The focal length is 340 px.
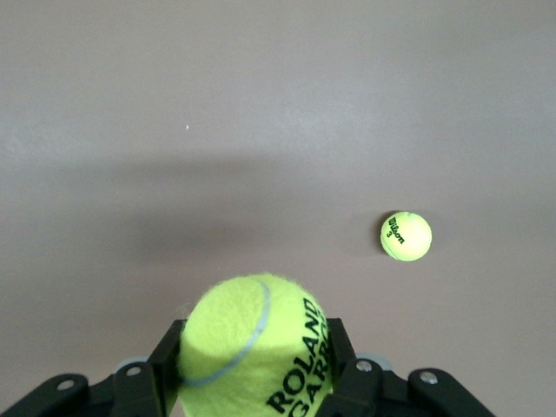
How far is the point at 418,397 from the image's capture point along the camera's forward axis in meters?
0.098

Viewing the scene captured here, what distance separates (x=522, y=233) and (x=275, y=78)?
43.5 centimetres

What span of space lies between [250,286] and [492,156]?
0.485 m

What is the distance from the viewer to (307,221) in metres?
0.492

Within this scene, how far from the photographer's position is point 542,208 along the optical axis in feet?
1.644

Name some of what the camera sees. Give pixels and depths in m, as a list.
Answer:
- fuzzy yellow-green tennis ball (251,347): 0.114 m

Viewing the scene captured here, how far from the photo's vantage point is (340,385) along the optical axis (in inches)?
4.01

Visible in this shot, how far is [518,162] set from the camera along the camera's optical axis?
1.596ft

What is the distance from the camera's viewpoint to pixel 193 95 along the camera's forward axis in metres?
0.452

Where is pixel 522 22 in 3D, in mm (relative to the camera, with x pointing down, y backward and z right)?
(-254, -450, 327)

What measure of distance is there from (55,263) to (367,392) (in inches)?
20.83

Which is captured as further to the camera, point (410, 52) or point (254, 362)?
point (410, 52)

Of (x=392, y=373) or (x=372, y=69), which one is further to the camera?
(x=372, y=69)

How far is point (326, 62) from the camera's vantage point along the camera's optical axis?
1.479 feet

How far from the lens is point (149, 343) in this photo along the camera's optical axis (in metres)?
0.518

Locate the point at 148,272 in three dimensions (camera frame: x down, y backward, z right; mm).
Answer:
(93, -497, -194)

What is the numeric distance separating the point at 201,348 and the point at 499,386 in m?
0.638

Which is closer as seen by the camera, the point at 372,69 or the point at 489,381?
the point at 372,69
